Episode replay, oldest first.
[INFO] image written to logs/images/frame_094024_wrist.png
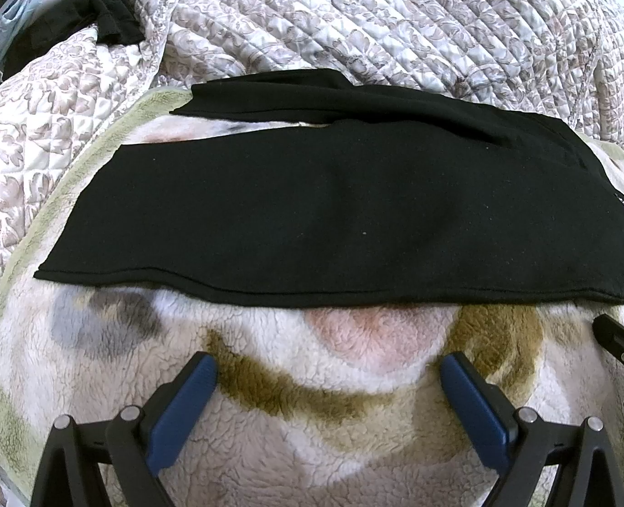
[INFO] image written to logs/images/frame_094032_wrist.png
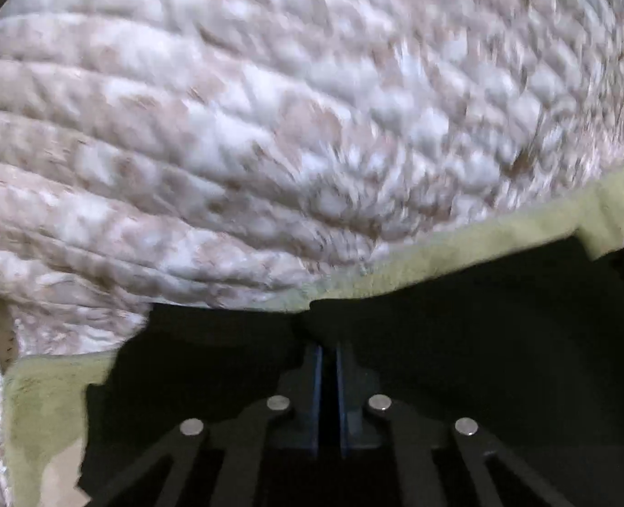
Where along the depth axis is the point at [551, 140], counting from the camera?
7.8 inches

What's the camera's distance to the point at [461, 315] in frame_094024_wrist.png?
4.4 inches

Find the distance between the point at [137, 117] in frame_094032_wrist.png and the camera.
4.9 inches

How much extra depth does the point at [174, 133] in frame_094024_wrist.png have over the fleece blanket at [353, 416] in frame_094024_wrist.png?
6.2 inches

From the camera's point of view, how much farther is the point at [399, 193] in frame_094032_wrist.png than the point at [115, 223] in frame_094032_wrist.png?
1.6 inches

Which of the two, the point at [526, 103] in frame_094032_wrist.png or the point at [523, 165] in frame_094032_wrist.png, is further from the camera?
the point at [523, 165] in frame_094032_wrist.png

